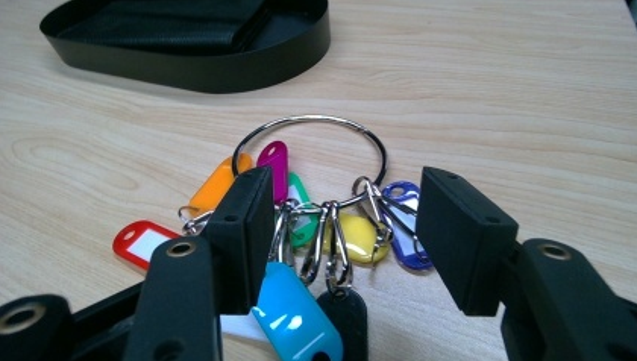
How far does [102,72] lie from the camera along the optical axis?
0.957ft

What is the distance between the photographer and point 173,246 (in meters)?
0.07

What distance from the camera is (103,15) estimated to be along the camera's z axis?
0.35 metres

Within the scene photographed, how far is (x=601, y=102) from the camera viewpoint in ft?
0.67

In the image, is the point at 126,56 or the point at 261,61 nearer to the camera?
the point at 261,61

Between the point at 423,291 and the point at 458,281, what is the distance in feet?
0.19

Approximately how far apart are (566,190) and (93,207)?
25.1 cm

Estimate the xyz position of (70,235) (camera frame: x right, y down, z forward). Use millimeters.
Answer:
(-130, 29, 172)

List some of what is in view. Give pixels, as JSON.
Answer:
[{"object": "ring", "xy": [314, 125]}]

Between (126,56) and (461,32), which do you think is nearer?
(126,56)

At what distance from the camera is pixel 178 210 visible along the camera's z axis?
0.582 ft

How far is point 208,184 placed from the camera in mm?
181

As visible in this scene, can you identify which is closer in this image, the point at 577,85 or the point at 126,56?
the point at 577,85

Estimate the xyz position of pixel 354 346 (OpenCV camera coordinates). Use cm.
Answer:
(1.3, 6.0, 11.8)

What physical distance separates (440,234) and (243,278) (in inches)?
2.07

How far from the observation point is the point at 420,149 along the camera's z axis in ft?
0.62

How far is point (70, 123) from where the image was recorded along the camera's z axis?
24.5 cm

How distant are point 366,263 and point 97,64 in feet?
0.95
